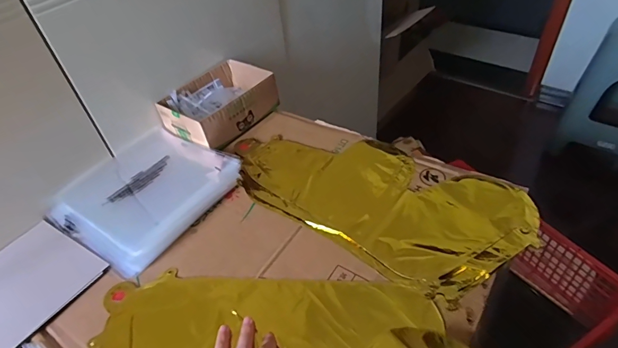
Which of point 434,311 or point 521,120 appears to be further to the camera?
point 521,120

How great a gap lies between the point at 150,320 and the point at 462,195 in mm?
445

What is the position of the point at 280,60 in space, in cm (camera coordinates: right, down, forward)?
(-6.8, -26.7, 91.1)

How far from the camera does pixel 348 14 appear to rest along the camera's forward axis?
7.839ft

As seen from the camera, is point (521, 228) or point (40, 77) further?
point (40, 77)

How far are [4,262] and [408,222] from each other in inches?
22.56

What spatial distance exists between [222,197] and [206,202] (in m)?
0.03

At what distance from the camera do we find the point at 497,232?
1.672 ft

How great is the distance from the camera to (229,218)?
22.17 inches

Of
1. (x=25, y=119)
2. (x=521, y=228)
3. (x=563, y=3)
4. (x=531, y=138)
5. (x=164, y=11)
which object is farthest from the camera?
(x=531, y=138)

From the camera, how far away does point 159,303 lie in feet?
1.57

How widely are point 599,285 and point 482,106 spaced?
51.65 inches

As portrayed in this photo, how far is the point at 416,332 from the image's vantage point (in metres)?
0.41

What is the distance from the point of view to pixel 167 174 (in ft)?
2.04

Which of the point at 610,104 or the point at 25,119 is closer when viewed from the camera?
the point at 25,119

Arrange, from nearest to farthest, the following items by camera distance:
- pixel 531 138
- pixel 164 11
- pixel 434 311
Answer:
pixel 434 311, pixel 164 11, pixel 531 138

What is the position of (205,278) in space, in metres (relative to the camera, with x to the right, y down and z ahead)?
(-0.133, 0.134, 0.500)

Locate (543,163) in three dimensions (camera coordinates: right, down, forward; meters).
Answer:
(1.142, -0.050, 1.894)

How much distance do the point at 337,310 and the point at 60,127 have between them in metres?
0.52

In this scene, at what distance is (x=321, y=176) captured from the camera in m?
0.60

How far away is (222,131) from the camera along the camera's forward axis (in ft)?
2.19

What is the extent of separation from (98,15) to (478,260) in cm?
70.6

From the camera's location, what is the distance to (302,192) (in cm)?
58.4
